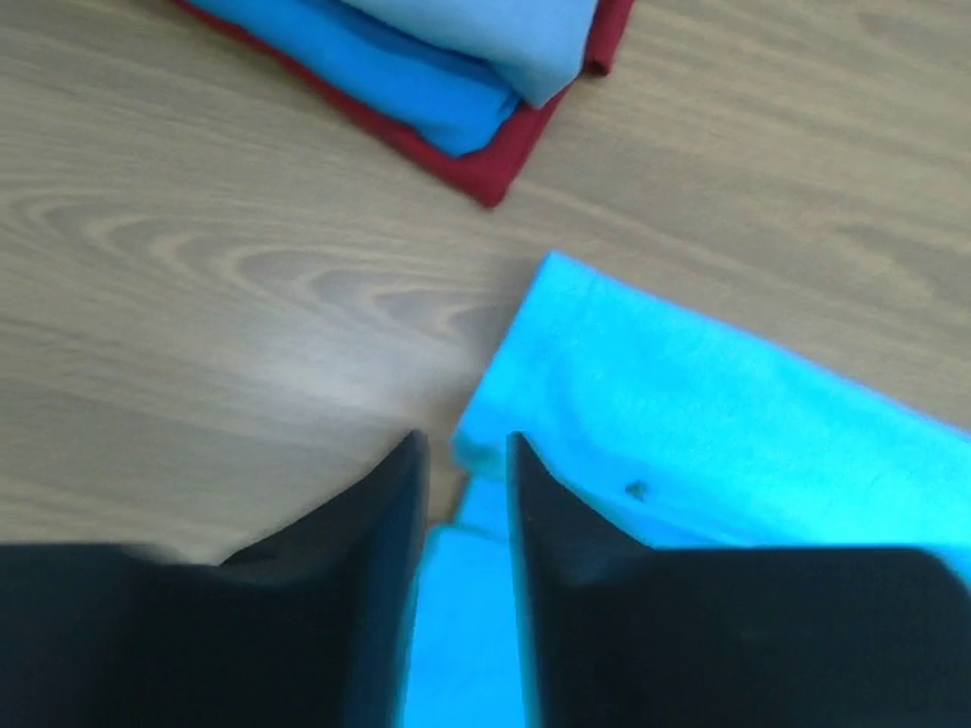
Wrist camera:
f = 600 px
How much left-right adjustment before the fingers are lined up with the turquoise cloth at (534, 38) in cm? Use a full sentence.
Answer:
The left-right offset of the turquoise cloth at (534, 38) with respect to the end effector is 2.0 cm to the right.
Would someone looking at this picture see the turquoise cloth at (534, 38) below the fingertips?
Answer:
No.
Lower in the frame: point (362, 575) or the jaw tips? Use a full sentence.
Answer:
In the frame, point (362, 575) appears lower than the jaw tips.
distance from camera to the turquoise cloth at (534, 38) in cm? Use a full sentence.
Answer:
Looking through the camera, the turquoise cloth at (534, 38) is about 18.1 cm away.
